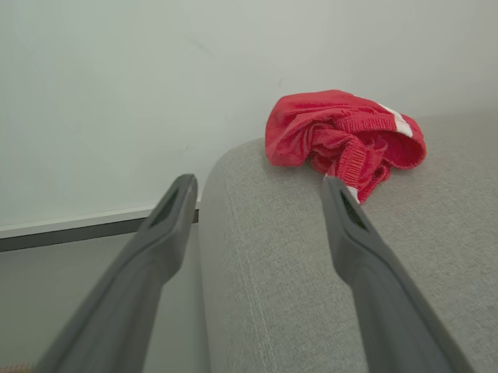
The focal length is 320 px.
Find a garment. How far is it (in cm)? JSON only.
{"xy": [333, 128], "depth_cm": 31.1}
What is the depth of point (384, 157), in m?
0.329
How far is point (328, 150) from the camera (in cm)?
32.7
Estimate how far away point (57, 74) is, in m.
0.573
